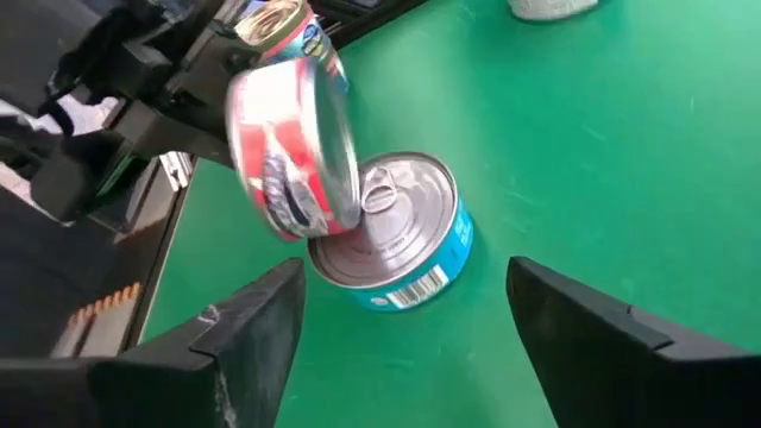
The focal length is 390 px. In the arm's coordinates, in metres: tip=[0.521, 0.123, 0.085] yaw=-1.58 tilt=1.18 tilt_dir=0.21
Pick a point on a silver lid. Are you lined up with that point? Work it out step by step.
Silver lid: pixel (404, 243)
Going straight down, the gripper lands at: (492, 374)
Gap right in the image: about -0.021 m
Gap up in the image: about 0.053 m
Image right, in the arm's axes = (cos(yaw), sin(yaw)) = (cos(-1.58), sin(-1.58)) = (-0.009, -1.000)
Image up, in the arm's axes = (-sin(yaw), cos(yaw)) = (1.000, -0.009)
Move = gap right * image right + gap up * image up = -0.021 * (-0.009, -1.000) + 0.053 * (1.000, -0.009) = (0.053, 0.021) m
Target = tip + move = (0.521, 0.123) + (0.053, 0.021) = (0.574, 0.144) m
Distance to move = sqrt(0.053^2 + 0.021^2) = 0.057 m
Lined up (within 0.02 m)? 0.057 >= 0.02, so no
